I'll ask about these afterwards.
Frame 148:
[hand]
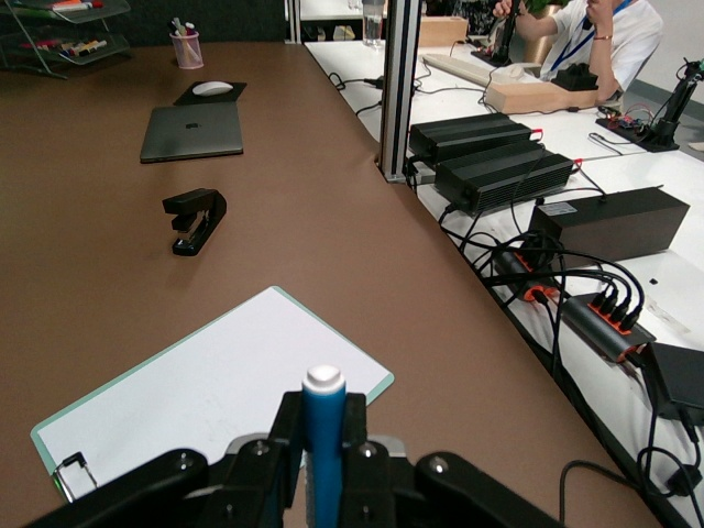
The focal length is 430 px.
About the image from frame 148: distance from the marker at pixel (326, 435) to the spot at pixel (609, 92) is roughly 143.0 cm
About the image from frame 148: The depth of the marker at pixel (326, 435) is 14.8 cm.
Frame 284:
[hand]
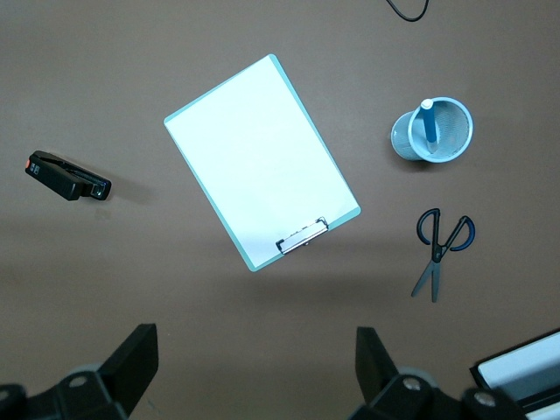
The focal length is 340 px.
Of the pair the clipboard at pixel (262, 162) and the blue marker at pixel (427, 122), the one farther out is the clipboard.
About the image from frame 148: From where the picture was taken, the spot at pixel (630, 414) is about 46.0 cm away.
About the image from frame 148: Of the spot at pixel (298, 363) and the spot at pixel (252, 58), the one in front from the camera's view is the spot at pixel (298, 363).
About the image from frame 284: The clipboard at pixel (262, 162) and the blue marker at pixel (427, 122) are 26.5 cm apart.
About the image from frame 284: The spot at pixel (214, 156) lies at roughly 58.6 cm from the camera.
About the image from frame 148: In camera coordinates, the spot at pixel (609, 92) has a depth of 122.6 cm.
